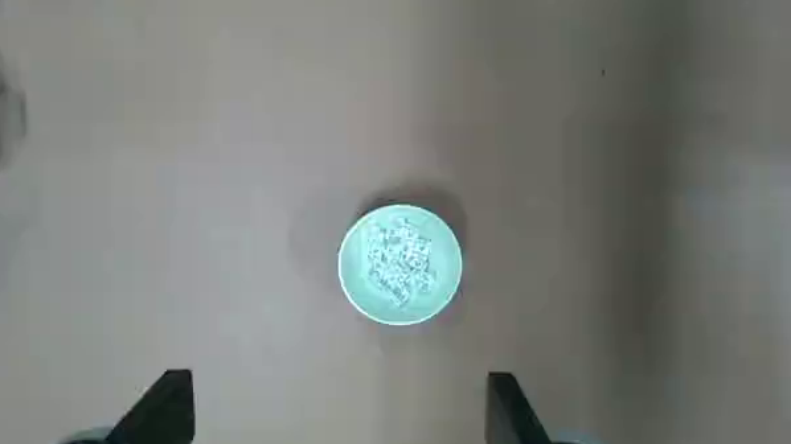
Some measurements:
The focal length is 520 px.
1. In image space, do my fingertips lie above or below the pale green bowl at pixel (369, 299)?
below
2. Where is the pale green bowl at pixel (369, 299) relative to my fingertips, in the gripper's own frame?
0.1 cm to the right, then 10.0 cm down, then 42.1 cm forward
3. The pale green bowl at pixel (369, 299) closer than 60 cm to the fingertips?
yes
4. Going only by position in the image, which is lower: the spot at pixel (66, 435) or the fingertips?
the spot at pixel (66, 435)
